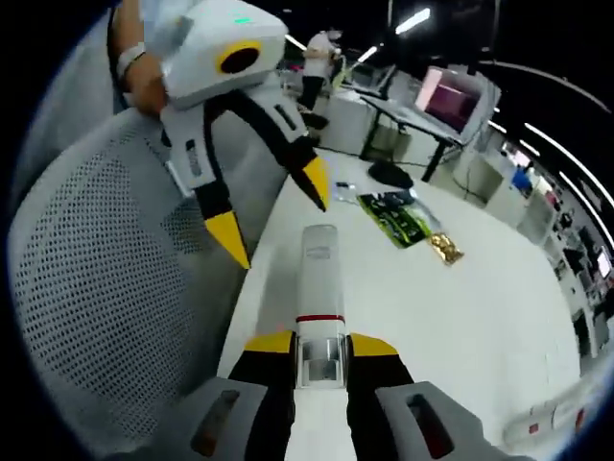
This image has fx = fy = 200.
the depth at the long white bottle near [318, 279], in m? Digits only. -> 0.127
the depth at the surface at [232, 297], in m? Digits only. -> 0.174
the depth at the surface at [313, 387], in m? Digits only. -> 0.082
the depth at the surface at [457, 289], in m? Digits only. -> 0.229
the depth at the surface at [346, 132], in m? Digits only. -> 1.512
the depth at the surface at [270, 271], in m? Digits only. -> 0.189
